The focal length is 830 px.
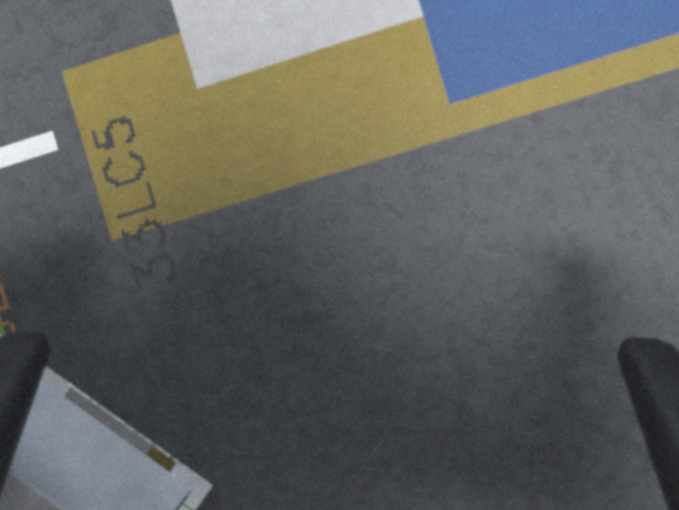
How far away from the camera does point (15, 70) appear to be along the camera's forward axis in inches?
5.27

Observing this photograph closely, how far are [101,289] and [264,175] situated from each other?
0.033 metres

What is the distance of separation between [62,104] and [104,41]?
0.012 meters

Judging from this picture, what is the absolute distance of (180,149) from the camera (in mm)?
132

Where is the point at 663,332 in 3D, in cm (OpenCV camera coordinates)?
(5.0, 1.2, 12.8)

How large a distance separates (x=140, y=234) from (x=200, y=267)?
1.1cm

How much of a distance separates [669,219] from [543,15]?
0.037m

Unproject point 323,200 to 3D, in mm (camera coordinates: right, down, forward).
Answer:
(-3, -9, 131)

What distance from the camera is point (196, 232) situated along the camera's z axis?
133 millimetres

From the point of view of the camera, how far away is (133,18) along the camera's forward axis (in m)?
0.132

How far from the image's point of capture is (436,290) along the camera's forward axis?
13.0cm

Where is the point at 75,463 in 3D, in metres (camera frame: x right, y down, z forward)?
(-0.038, 0.030, 0.117)

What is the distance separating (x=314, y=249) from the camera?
131 mm

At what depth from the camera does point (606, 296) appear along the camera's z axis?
0.128 m

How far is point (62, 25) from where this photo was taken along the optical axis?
0.436 ft

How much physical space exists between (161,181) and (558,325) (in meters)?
0.067

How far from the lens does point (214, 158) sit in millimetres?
132

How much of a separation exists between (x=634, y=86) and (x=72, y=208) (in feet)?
0.298
